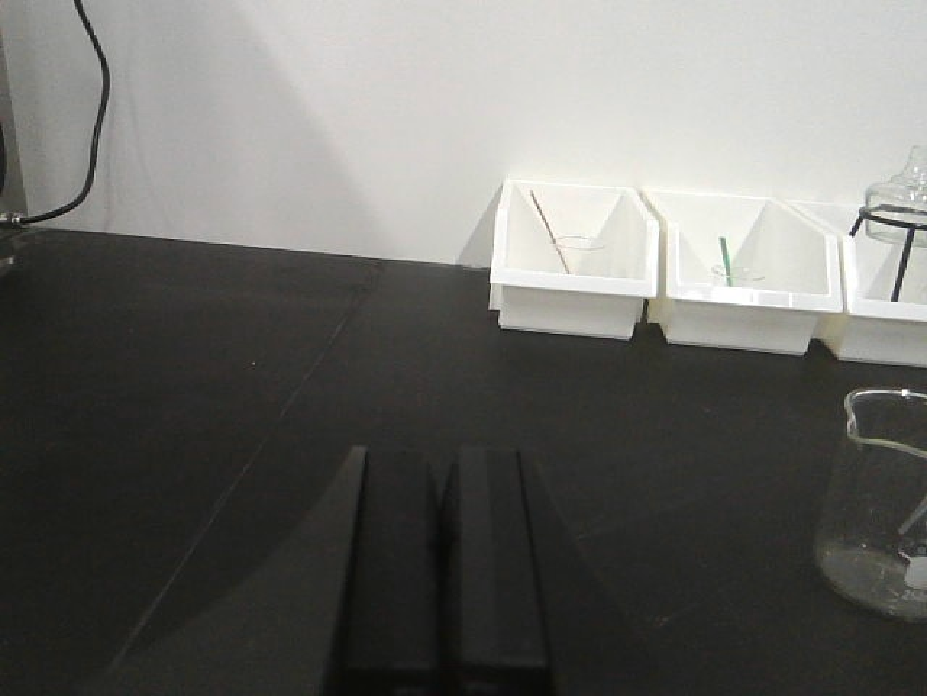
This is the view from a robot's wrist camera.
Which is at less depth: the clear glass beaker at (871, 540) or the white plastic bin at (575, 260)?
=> Pretty sure it's the clear glass beaker.
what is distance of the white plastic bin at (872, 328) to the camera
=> Depth: 66.3 centimetres.
